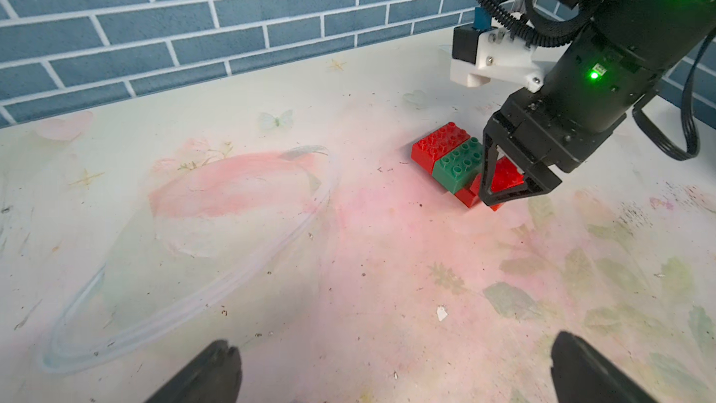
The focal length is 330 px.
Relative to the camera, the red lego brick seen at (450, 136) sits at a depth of thirty-seven centimetres.
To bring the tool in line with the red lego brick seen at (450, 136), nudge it right.
